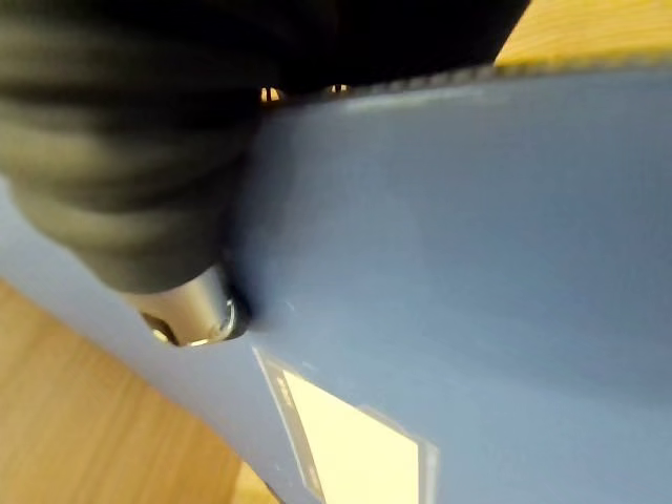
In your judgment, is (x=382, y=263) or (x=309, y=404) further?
(x=309, y=404)

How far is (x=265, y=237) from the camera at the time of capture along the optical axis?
70 millimetres

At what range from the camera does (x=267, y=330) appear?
10.3 centimetres

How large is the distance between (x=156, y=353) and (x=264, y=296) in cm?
16.2

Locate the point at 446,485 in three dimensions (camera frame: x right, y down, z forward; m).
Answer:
(0.038, 0.070, 0.099)

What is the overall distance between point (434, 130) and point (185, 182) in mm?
40

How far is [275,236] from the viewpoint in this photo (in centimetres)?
6.7

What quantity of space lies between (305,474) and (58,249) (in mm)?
179

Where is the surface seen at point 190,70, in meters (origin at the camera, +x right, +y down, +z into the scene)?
(-0.017, -0.024, 0.039)

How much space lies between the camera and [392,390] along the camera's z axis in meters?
0.078

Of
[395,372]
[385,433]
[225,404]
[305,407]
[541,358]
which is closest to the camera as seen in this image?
[541,358]

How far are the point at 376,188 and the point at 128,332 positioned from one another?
8.88 inches

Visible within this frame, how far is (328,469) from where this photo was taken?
0.471 ft

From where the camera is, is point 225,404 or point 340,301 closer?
point 340,301

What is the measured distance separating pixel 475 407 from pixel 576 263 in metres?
0.040

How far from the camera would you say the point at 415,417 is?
81 millimetres

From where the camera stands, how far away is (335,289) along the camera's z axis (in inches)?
2.67

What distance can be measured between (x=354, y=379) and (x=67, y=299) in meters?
0.240

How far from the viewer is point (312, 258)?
2.54 inches

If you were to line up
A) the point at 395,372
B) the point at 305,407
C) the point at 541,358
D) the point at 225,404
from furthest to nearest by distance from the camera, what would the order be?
the point at 225,404 → the point at 305,407 → the point at 395,372 → the point at 541,358

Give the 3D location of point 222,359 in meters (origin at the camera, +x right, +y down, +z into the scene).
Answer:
(-0.048, 0.045, 0.148)

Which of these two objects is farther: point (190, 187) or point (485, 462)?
point (485, 462)

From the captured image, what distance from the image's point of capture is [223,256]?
88 millimetres
